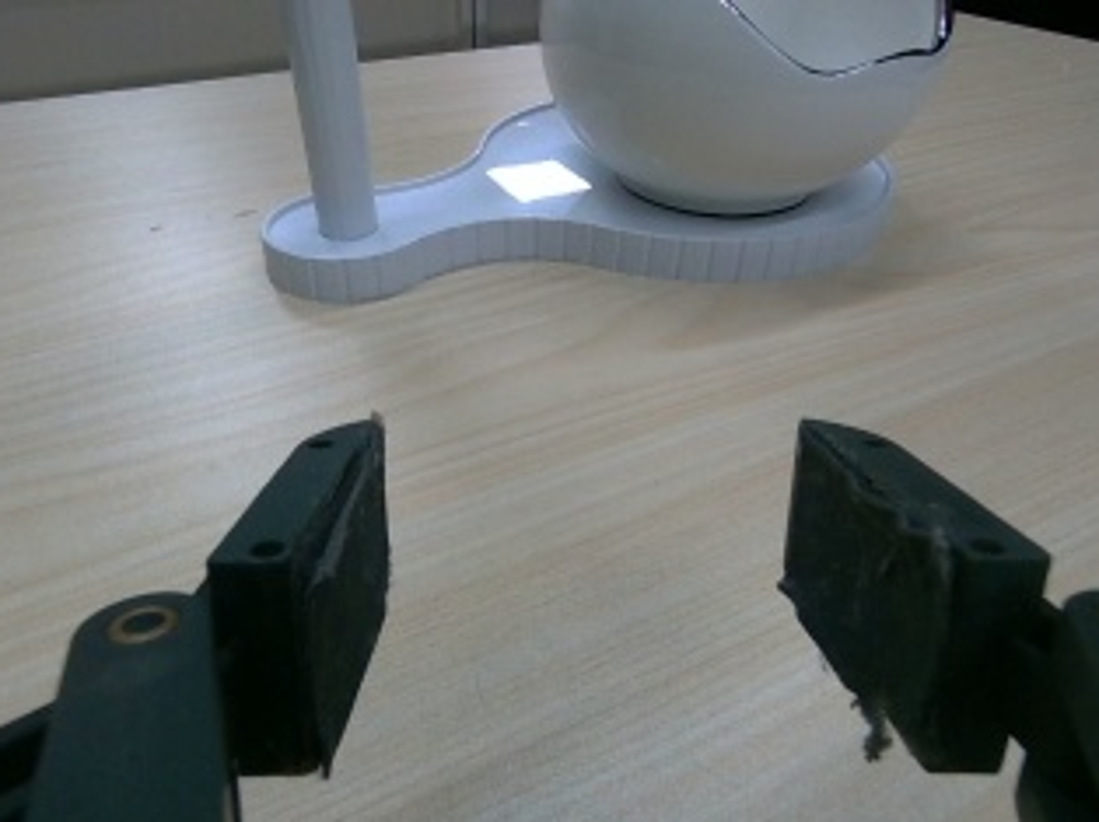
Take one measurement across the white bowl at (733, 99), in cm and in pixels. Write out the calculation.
Physical size ≈ 11.5 cm
Edge pixels: (558, 106), (918, 106)
Apparent size = 918 - 558 = 360 px
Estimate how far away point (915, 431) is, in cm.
19.8
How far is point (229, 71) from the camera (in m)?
1.462
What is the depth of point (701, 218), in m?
0.265
